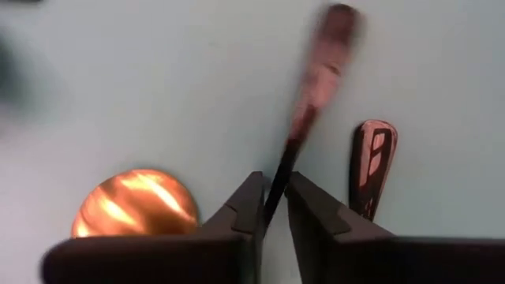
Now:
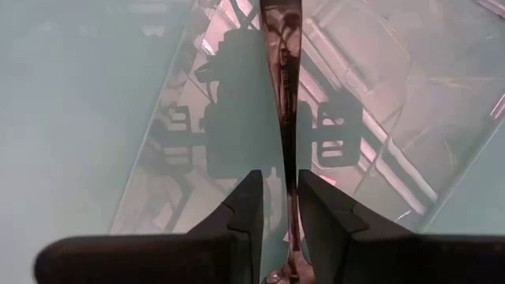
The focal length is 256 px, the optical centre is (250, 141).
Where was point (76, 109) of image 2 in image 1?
out of view
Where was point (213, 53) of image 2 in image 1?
out of view
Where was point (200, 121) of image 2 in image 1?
out of view
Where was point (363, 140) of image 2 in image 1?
out of view
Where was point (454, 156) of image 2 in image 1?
out of view
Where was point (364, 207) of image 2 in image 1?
on the gripper
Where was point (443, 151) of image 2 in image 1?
out of view
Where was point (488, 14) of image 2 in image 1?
out of view
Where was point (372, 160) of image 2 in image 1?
out of view
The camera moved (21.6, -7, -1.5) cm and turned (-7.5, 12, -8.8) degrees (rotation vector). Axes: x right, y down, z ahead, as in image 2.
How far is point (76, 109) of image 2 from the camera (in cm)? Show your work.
Match in image 1: out of view, so can't triangulate
Depth by eye ≈ 10.7 cm
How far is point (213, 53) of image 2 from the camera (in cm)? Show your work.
Match in image 1: out of view, so can't triangulate
Depth by eye ≈ 10.3 cm
